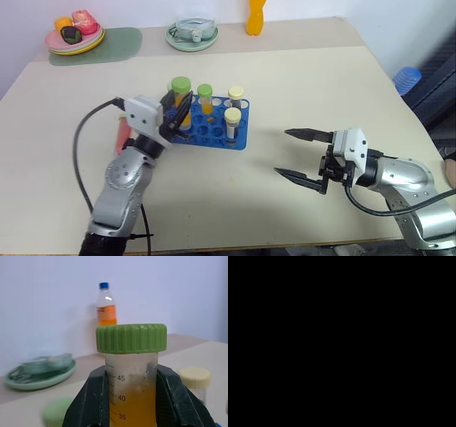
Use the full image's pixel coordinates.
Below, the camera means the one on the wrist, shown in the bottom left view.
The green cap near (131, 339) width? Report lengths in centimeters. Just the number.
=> 1.2
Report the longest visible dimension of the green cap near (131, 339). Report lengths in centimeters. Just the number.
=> 3.3
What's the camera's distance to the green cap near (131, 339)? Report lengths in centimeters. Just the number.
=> 7.3
